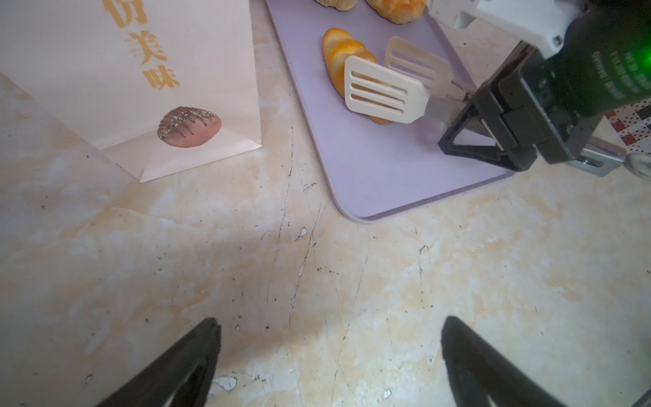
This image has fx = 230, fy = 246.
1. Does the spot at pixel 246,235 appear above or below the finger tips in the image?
Above.
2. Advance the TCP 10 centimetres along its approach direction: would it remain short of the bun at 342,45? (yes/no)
Yes.
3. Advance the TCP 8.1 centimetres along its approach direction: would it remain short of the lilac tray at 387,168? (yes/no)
Yes.
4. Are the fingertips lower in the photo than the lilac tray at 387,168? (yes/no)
Yes.
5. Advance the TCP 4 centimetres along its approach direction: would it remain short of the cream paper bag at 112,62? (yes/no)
Yes.
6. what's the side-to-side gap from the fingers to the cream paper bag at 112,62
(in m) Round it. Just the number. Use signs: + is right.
-0.11
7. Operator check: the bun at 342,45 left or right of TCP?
right
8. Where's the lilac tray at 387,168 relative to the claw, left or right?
right
